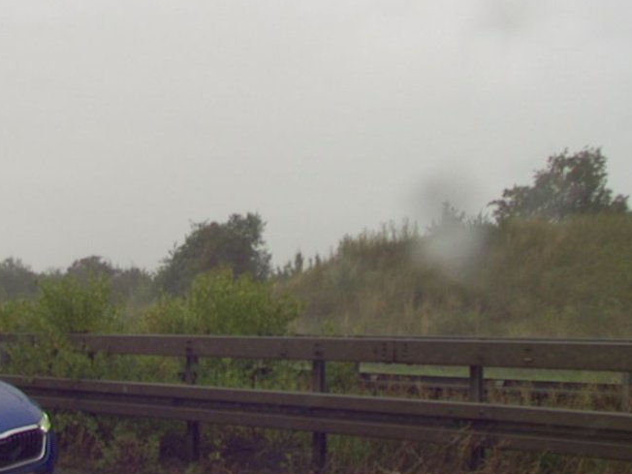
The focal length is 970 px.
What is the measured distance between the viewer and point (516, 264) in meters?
37.7

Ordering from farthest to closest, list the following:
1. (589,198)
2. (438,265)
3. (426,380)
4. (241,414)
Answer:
(589,198), (438,265), (426,380), (241,414)

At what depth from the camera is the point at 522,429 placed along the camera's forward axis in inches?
264

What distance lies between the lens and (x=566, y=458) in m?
7.44

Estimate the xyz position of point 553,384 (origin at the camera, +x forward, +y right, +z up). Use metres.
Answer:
(9.51, 2.17, -1.35)

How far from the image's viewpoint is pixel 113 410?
8.60 metres

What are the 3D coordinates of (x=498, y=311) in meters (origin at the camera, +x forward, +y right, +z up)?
(34.12, 6.01, -2.49)

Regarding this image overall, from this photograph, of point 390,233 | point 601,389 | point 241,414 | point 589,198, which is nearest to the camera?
point 241,414

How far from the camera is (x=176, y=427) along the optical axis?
30.2ft

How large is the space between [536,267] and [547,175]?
42.8 meters

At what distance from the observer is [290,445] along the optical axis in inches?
356

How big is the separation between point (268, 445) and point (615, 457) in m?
3.22

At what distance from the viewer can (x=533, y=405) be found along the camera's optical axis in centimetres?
795

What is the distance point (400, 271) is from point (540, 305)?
24.3 feet

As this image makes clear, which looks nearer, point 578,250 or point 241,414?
point 241,414

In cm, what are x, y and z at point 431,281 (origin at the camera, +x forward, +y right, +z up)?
(3837, 428, -168)

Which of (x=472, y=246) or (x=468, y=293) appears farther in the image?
(x=472, y=246)

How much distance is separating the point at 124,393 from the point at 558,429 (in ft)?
12.4

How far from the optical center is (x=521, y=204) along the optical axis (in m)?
80.2

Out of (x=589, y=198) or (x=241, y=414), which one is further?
(x=589, y=198)

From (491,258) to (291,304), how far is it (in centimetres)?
2887

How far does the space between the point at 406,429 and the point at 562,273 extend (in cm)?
3003

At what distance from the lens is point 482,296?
118ft
